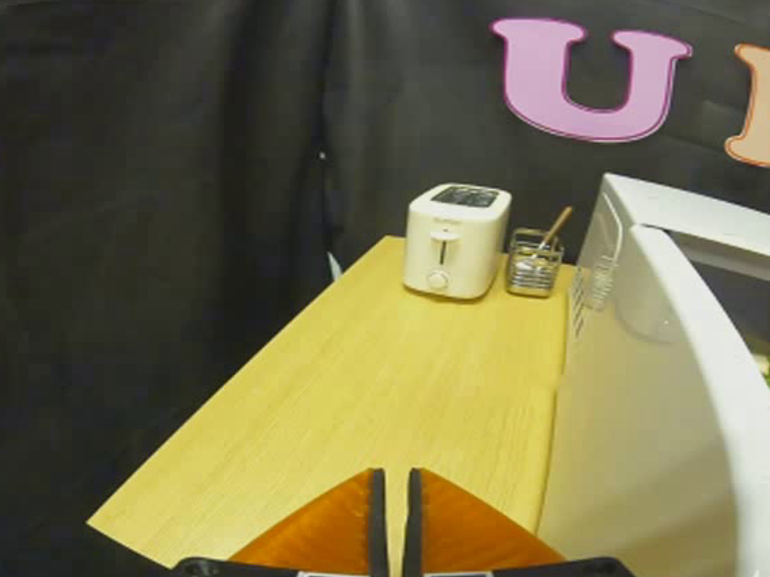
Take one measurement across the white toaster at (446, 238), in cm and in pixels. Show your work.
True size ≈ 13.2 cm
Edge pixels: (406, 233), (502, 247)
Apparent size = √((502 − 406)² + (247 − 233)²) = 97 px
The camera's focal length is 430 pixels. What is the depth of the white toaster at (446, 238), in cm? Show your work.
Depth = focal length × true size / apparent size = 430 × 13.2 / 97 = 58.5 cm
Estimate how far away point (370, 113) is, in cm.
67.7
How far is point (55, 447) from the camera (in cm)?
37.1
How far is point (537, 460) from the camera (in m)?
0.36
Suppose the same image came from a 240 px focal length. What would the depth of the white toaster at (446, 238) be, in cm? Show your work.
Depth = focal length × true size / apparent size = 240 × 13.2 / 97 = 32.7 cm
